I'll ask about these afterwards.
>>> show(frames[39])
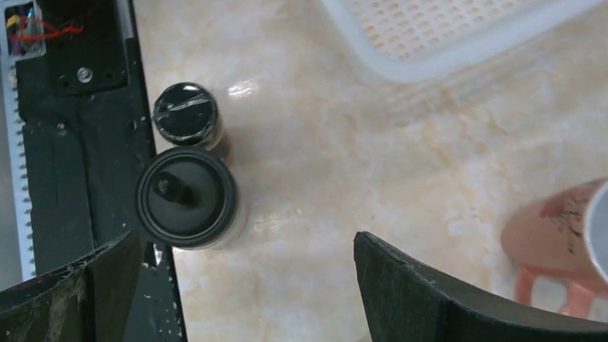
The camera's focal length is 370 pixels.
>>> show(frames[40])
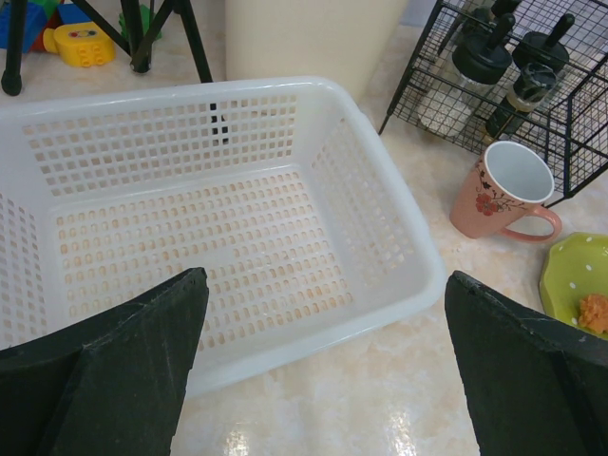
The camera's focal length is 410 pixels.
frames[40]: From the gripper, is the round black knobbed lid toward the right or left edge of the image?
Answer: Right
